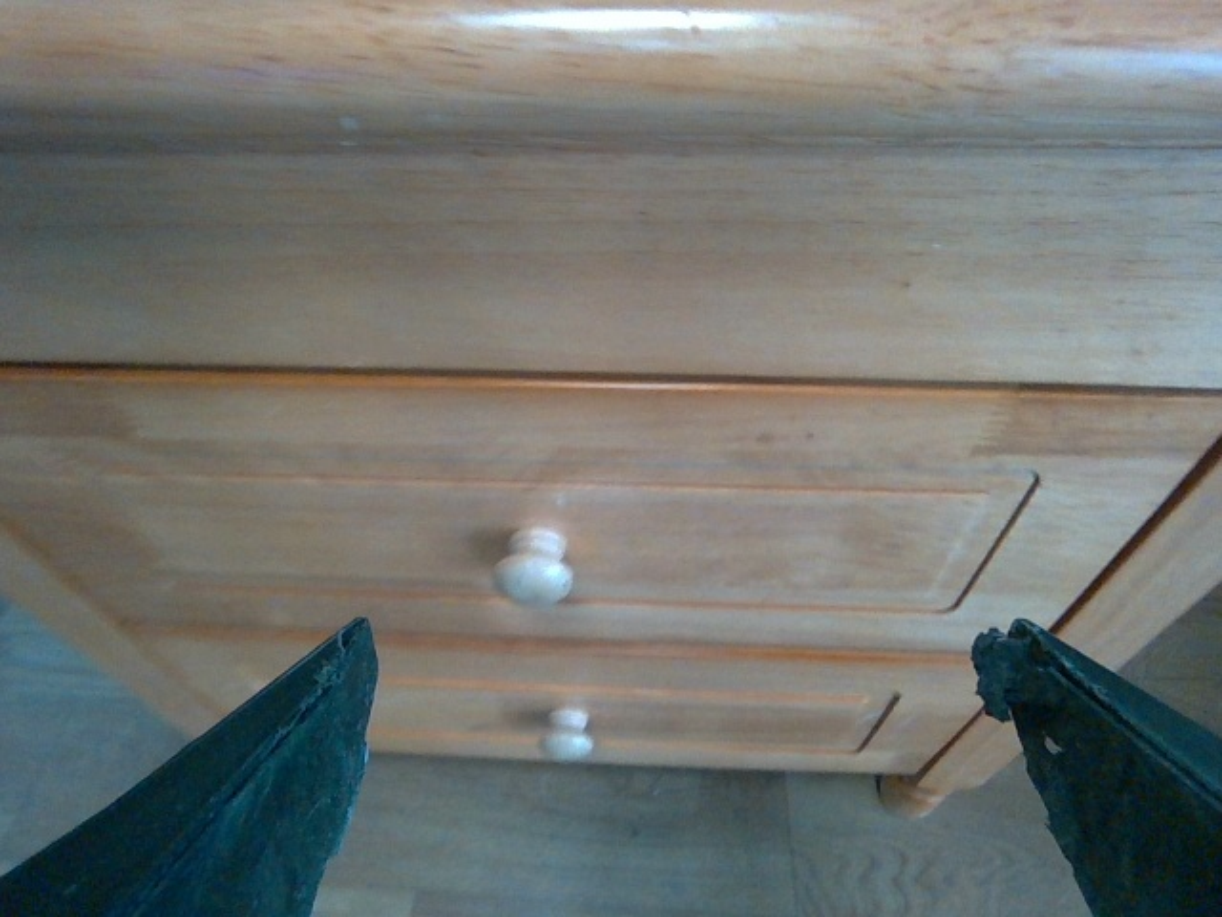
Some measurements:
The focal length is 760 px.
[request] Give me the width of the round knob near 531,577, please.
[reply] 22 mm, roughly.
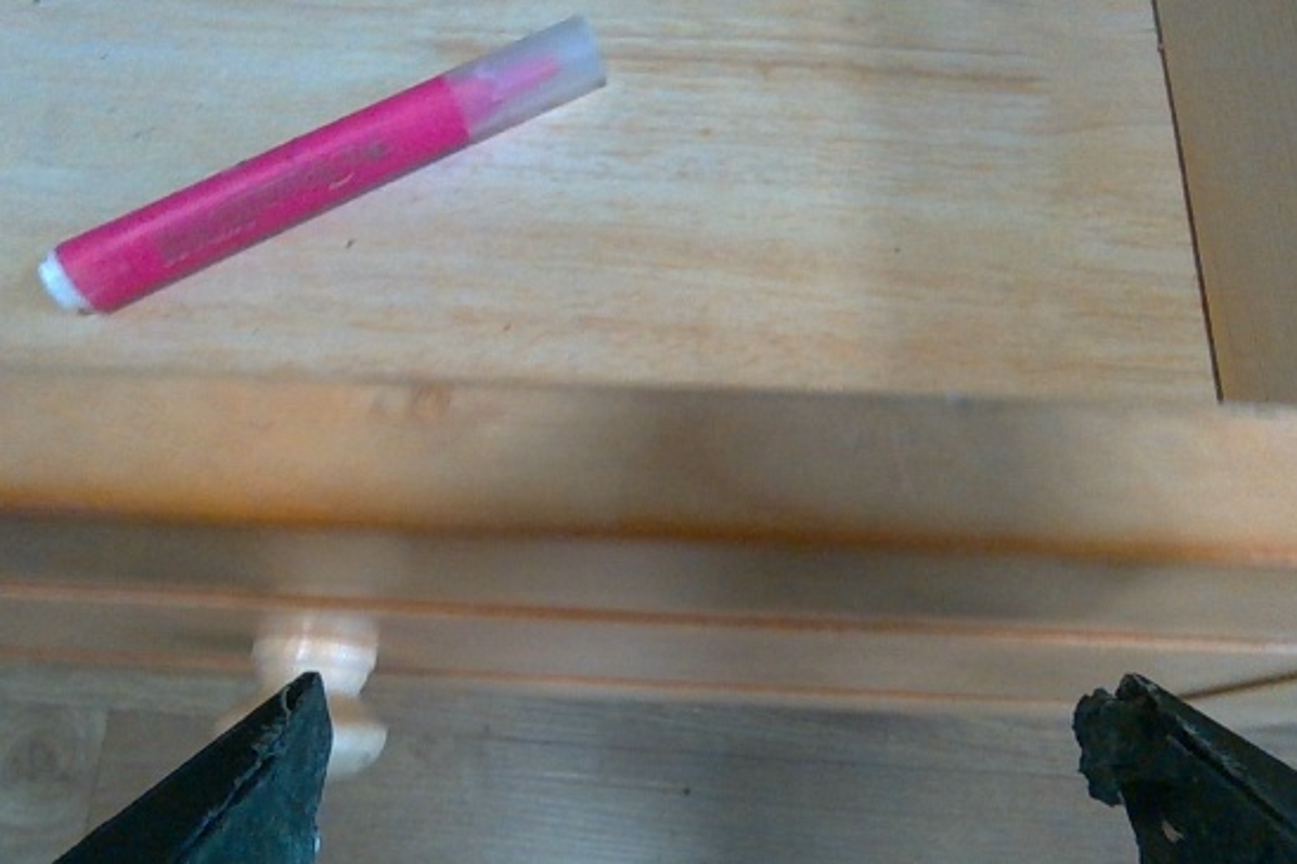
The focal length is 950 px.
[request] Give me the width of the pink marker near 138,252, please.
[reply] 16 mm, roughly.
